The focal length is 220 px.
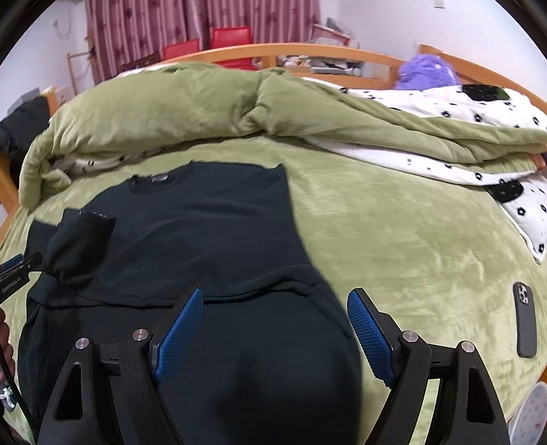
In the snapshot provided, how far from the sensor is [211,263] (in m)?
0.257

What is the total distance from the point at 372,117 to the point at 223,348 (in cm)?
53.8

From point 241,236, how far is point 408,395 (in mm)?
266

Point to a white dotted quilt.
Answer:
(451, 112)

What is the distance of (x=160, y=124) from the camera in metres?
0.469

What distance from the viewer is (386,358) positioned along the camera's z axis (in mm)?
63

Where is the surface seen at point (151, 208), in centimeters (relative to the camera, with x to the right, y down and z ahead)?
(-22.9, -2.9, 37.5)

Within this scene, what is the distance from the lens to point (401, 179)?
417mm

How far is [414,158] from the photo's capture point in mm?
435

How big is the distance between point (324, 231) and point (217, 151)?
1.101ft

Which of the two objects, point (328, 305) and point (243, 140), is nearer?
point (328, 305)

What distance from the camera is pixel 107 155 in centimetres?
48.6

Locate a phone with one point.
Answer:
(525, 319)

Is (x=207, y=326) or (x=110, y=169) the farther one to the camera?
(x=110, y=169)

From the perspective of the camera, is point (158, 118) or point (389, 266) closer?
point (389, 266)

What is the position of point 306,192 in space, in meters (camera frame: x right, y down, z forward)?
(0.059, -0.054, 0.390)

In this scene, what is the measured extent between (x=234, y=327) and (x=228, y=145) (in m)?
0.444

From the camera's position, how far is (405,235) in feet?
1.013

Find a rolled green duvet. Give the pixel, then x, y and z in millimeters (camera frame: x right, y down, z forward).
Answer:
[185,105], at (-226, -301, 483)

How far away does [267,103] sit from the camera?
509mm

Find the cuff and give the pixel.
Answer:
[79,246]
